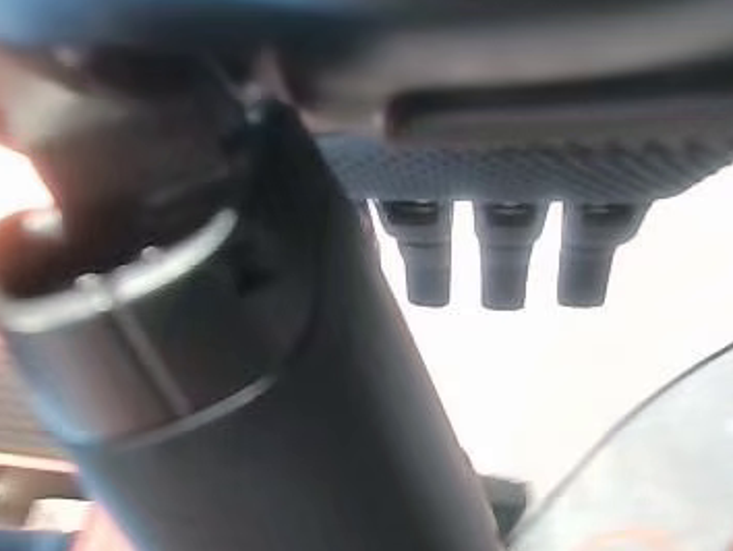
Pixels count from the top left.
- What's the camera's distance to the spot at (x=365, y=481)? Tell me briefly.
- The spot at (x=365, y=481) sits 6.2cm from the camera.
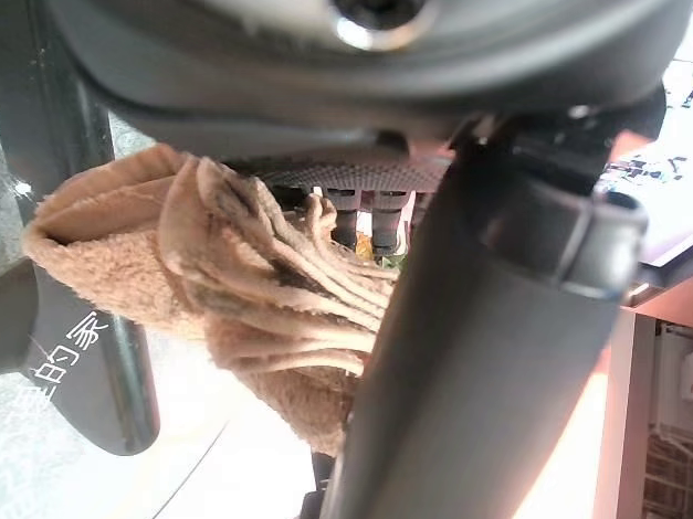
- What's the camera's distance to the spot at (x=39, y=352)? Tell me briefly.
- The spot at (x=39, y=352) sits 24.9cm from the camera.
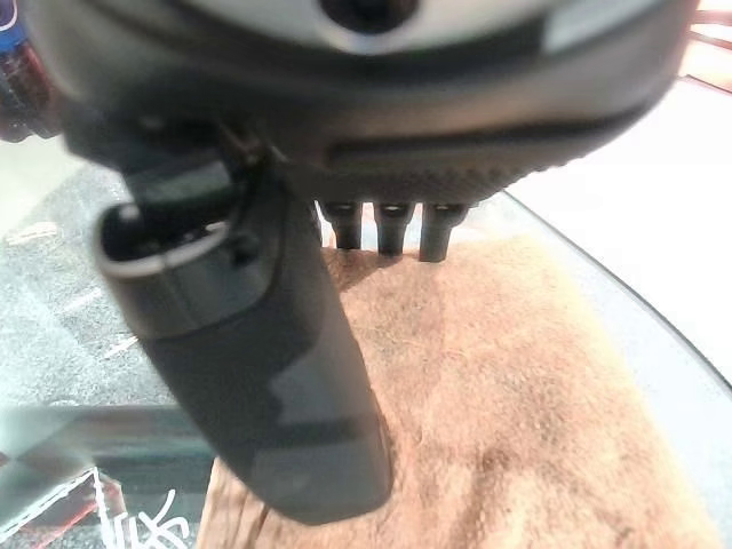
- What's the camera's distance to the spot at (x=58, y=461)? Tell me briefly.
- The spot at (x=58, y=461) sits 15.5cm from the camera.
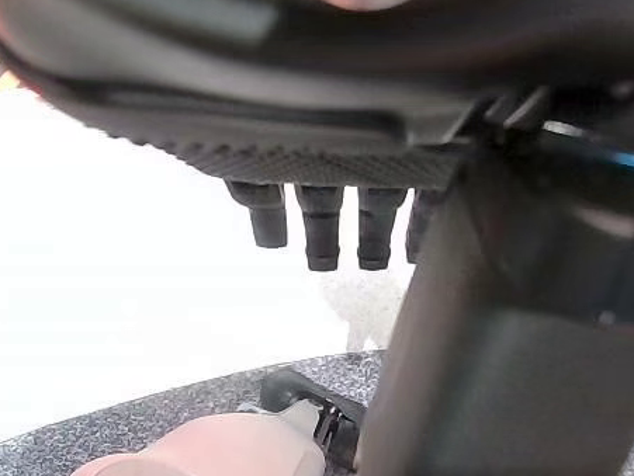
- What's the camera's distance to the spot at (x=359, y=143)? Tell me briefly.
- The spot at (x=359, y=143) sits 6.7cm from the camera.
